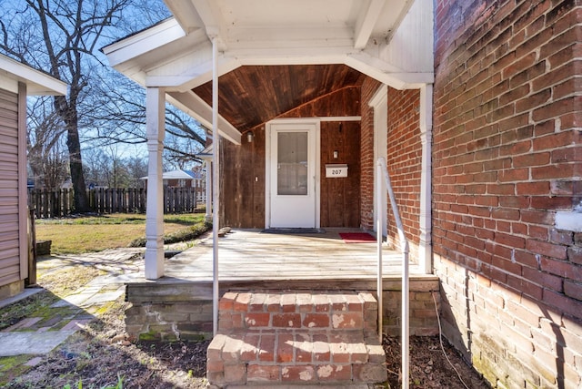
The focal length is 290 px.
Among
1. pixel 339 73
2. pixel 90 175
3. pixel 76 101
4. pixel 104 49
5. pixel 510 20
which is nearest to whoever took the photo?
pixel 510 20

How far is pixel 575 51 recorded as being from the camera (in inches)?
48.4

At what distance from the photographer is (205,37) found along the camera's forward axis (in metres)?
2.33

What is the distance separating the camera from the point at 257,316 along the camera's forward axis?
1.98 meters

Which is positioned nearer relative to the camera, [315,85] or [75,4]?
[315,85]

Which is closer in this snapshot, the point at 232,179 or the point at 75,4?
the point at 232,179

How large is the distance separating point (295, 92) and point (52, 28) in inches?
511

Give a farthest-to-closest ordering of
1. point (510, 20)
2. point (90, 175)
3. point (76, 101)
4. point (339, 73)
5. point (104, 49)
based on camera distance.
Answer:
point (90, 175)
point (76, 101)
point (339, 73)
point (104, 49)
point (510, 20)

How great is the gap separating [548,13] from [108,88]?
13287 millimetres

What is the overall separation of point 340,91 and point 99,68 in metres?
11.2

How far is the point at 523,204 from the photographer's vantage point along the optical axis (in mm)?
1503

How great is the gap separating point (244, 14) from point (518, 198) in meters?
2.16

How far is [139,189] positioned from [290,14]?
12.2 meters

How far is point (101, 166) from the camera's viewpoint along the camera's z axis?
848 inches

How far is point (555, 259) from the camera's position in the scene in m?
1.32

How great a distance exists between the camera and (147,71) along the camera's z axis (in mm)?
2424

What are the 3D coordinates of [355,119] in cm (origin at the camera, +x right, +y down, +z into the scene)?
(116, -135, 534)

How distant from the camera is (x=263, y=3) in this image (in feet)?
6.75

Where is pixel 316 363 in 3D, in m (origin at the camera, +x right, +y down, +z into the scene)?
(0.15, 0.98, 1.71)

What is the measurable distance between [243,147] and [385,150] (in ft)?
8.79

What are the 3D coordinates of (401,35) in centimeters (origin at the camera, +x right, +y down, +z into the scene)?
(91, -131, 243)

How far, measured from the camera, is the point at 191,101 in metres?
3.17
